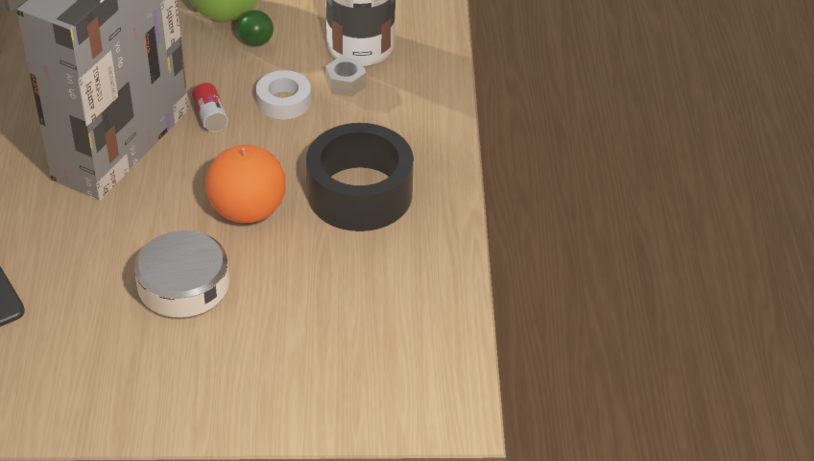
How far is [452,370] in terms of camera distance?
1.35m

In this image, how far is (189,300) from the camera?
4.488ft

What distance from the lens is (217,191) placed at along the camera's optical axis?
1434 mm

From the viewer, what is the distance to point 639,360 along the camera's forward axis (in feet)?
7.30

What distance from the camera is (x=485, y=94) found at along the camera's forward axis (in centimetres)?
263.8

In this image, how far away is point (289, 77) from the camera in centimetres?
160.0

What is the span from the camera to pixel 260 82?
5.230 feet

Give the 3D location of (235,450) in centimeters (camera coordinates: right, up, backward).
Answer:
(-14.5, -18.6, -128.5)

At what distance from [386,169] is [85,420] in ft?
1.32

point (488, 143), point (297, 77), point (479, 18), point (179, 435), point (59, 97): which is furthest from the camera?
point (479, 18)

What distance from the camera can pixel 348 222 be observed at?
1462 millimetres

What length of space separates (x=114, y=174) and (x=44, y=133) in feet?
0.26

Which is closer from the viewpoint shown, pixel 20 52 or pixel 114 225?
pixel 114 225

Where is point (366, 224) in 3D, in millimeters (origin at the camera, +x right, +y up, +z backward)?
(-39, 6, -1464)

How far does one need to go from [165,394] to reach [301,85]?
1.340 feet

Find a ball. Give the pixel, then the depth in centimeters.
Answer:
(254, 28), 163.6 centimeters

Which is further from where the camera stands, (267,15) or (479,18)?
(479,18)

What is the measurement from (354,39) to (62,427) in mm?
542

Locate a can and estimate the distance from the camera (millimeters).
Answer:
(181, 274), 1379 millimeters
